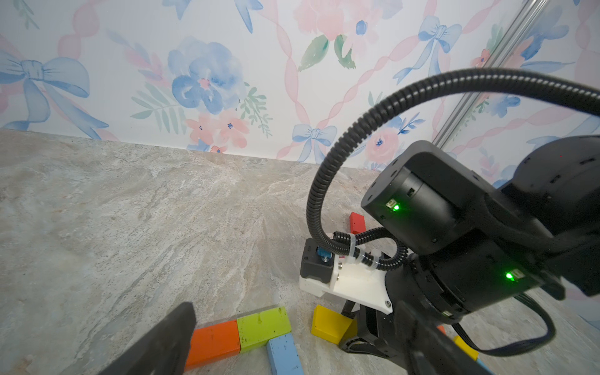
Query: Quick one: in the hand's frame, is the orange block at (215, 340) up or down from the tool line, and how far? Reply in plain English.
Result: The up/down move of the end effector in its own frame that lines it up with the orange block at (215, 340) is 13.6 cm down.
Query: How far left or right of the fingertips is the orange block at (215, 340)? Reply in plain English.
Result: In the left-right direction, the orange block at (215, 340) is displaced from the claw by 8.1 cm left.
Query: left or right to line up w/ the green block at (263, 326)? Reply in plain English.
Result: To center on the green block at (263, 326), the arm must translate left.
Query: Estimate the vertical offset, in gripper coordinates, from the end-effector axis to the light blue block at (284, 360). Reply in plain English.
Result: The TCP, moving up or down in the gripper's frame to center on the light blue block at (284, 360), needs to go 15.8 cm down.
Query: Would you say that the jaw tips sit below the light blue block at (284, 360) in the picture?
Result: No.
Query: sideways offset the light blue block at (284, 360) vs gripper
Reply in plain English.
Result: The left/right displacement of the light blue block at (284, 360) relative to the tool tip is 1.2 cm left.
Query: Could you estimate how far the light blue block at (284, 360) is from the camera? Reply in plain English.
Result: Along the camera's viewing axis, the light blue block at (284, 360) is 21.9 cm out.
